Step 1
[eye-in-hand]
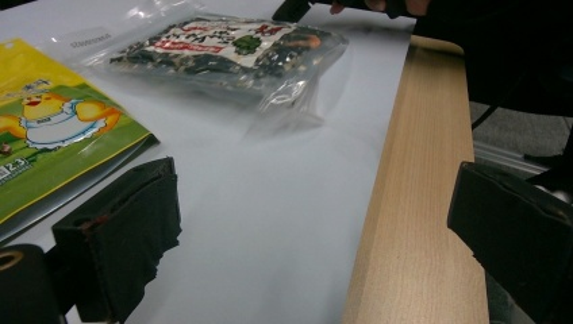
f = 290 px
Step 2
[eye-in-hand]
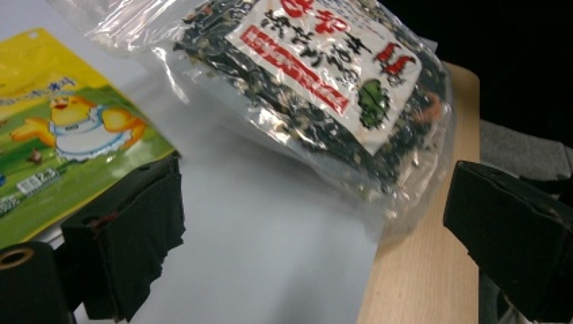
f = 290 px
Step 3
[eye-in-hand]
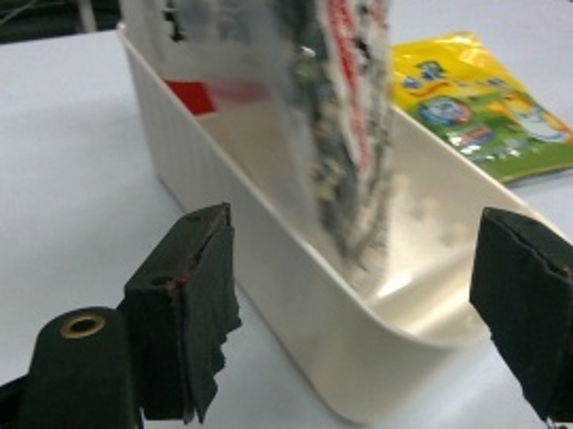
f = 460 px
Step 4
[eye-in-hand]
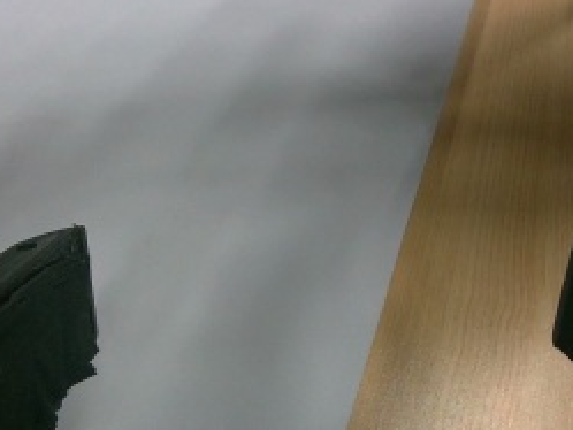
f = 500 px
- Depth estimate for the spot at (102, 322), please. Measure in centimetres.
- I'd estimate 15.1 cm.
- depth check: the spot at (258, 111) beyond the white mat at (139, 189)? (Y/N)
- Y.
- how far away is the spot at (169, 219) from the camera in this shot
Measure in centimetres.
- 17.7 cm or so.
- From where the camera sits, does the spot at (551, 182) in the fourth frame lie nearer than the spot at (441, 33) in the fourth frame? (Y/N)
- Y.
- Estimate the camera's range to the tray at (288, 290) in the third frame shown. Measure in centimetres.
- Looks like 18.8 cm.
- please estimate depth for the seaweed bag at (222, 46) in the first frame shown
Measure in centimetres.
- About 27.9 cm from the camera.
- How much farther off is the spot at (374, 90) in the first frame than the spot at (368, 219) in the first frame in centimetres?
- Depth difference is 7.9 cm.
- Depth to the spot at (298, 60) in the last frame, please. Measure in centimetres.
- Roughly 24.0 cm.
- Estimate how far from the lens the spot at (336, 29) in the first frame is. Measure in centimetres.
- That's 37.5 cm.
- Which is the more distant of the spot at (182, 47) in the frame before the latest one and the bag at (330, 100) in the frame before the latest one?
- The spot at (182, 47) in the frame before the latest one is deeper.
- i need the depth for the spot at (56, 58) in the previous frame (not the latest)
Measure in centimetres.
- It's 39.4 cm away.
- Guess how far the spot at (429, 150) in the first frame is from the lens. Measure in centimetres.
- Roughly 24.7 cm.
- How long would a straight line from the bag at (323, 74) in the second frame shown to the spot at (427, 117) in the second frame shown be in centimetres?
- Around 8.7 cm.
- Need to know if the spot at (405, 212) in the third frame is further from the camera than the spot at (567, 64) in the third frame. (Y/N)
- N.
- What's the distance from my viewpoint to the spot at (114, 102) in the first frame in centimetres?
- About 21.5 cm.
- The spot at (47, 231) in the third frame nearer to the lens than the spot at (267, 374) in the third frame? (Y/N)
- N.
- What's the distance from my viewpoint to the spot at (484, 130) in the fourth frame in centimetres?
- Somewhere near 24.3 cm.
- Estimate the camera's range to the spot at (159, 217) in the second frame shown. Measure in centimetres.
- The camera is 7.8 cm from the spot at (159, 217) in the second frame shown.
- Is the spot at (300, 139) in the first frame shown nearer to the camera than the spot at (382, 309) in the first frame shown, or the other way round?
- The spot at (382, 309) in the first frame shown, it seems.
